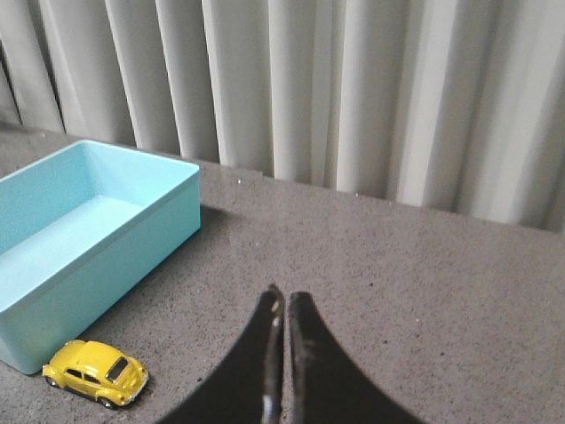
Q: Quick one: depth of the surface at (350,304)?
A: Approx. 531 mm
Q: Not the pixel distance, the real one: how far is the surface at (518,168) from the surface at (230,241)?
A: Approx. 423 mm
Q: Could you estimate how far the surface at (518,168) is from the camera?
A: Approx. 614 mm
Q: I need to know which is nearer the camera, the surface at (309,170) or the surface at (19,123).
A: The surface at (309,170)
